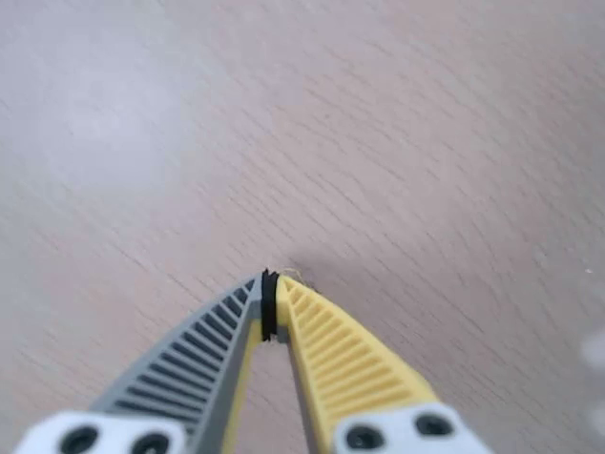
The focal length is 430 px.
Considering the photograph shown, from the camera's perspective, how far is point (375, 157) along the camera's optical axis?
0.399ft

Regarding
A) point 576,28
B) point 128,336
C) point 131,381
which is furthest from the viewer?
point 128,336

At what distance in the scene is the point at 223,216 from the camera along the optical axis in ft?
0.420

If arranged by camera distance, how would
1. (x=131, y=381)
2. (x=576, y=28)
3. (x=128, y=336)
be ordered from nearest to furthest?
(x=131, y=381)
(x=576, y=28)
(x=128, y=336)

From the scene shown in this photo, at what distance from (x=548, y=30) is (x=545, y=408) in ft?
0.370

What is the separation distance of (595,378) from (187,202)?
0.452 ft

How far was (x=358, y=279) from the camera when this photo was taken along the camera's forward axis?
0.432 ft

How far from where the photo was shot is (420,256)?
0.423 ft

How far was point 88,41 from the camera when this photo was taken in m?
0.116

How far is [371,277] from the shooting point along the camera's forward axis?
0.131 meters

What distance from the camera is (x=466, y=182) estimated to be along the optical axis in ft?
0.403

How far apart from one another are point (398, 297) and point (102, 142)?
0.322ft

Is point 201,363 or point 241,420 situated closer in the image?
point 201,363

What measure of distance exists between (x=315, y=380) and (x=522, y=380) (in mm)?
85

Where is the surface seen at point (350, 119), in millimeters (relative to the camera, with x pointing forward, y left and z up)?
(119, -13, 29)

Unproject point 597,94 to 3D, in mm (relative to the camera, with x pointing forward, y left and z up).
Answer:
(115, -77, 35)

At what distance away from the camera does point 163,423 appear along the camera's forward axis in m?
0.070

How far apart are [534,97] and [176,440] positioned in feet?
0.379

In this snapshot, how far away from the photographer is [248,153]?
0.403 feet

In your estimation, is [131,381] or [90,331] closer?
[131,381]

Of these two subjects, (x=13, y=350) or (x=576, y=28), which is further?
(x=13, y=350)

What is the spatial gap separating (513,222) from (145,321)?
0.116 m

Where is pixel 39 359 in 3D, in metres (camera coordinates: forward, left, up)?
(0.144, 0.088, -0.044)
